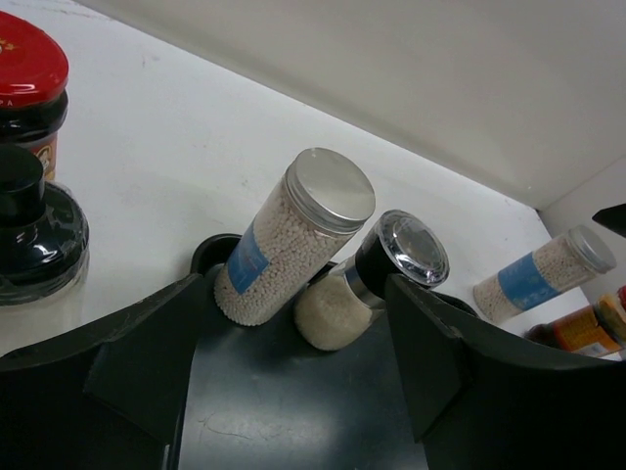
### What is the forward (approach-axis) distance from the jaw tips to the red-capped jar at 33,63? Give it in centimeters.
10.4 centimeters

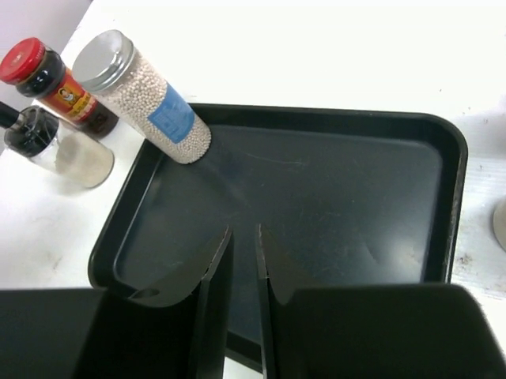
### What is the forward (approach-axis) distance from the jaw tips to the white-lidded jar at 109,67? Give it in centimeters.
15.7 centimeters

